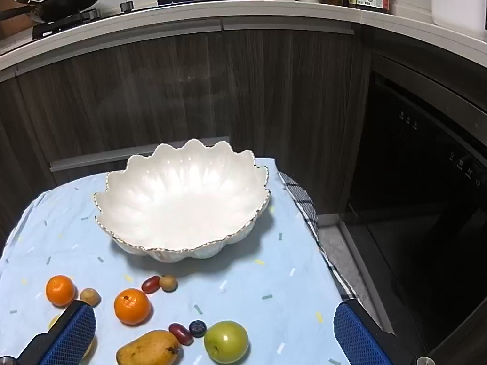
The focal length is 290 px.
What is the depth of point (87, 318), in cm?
9.8
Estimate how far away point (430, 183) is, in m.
0.49
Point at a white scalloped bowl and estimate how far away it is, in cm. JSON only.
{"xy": [185, 202], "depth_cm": 52.2}
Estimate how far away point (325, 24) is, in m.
0.58
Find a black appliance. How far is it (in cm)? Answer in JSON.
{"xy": [449, 197], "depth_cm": 43.6}
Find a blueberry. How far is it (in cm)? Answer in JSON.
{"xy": [198, 327], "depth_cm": 32.6}
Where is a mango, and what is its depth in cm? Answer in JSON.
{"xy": [153, 353], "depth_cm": 28.1}
